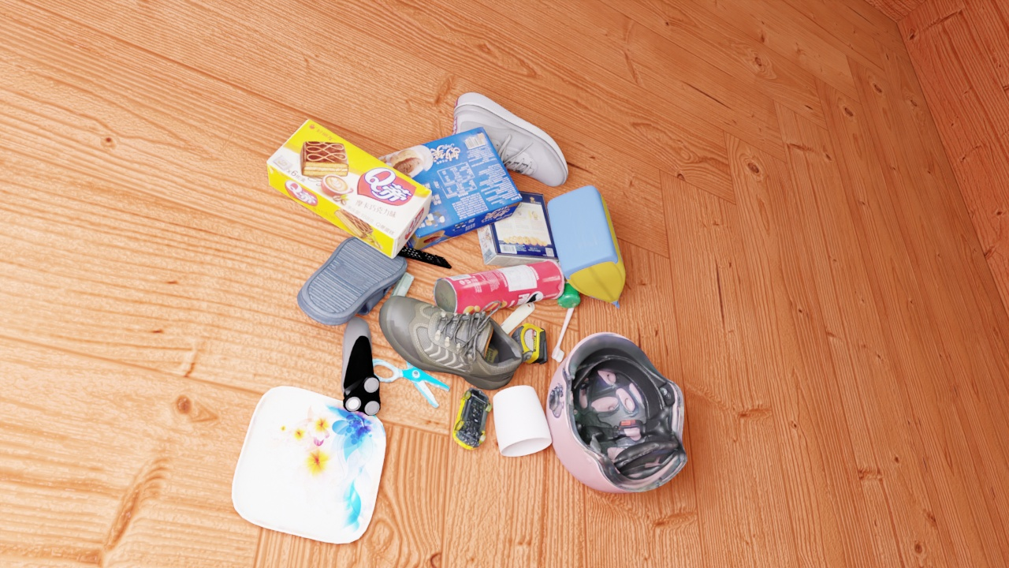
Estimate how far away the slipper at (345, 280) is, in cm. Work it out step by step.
Edges: (379, 251), (316, 321)
Physical span parallel to the image plane ≈ 13.7 cm
Apparent span = √((379 - 316)² + (321 - 251)²) = 94 px
Focal length ≈ 720 px
Distance = focal length · physical span / apparent span = 720 · 13.7 / 94 = 104.9 cm
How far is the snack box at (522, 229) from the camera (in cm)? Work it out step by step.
Edges: (522, 192), (537, 261)
Physical span parallel to the image plane ≈ 13.1 cm
Apparent span = √((537 - 522)² + (261 - 192)²) = 71 px
Distance = focal length · physical span / apparent span = 720 · 13.1 / 71 = 132.8 cm
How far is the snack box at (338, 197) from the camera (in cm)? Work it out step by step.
Edges: (280, 146), (417, 227)
Physical span parallel to the image plane ≈ 24.4 cm
Apparent span = √((417 - 280)² + (227 - 146)²) = 159 px
Distance = focal length · physical span / apparent span = 720 · 24.4 / 159 = 110.5 cm
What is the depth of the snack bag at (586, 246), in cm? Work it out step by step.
Edges: (584, 186), (617, 306)
Physical span parallel to the image plane ≈ 22.8 cm
Apparent span = √((617 - 584)² + (306 - 186)²) = 124 px
Distance = focal length · physical span / apparent span = 720 · 22.8 / 124 = 132.4 cm
